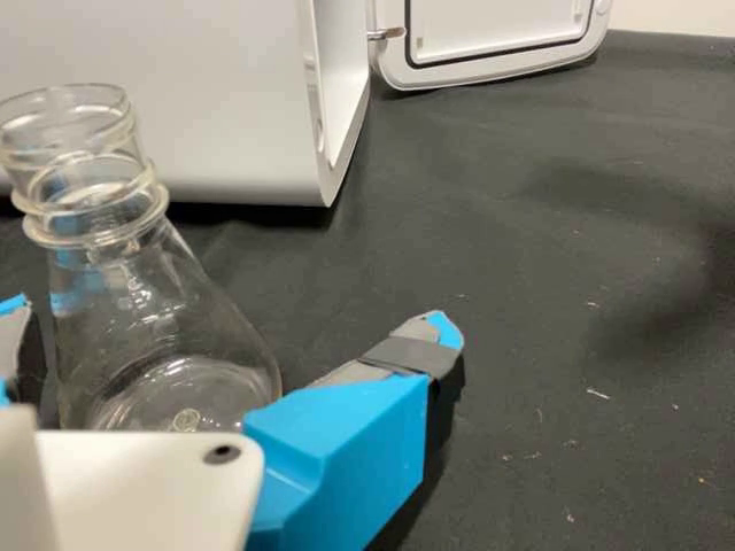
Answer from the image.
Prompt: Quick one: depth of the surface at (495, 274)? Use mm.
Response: 285 mm

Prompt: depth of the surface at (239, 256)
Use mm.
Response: 310 mm

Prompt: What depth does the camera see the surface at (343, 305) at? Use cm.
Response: 27 cm

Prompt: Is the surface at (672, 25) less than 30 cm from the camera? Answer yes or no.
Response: No

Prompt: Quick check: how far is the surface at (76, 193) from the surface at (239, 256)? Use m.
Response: 0.18 m

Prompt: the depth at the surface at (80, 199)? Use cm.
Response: 13 cm

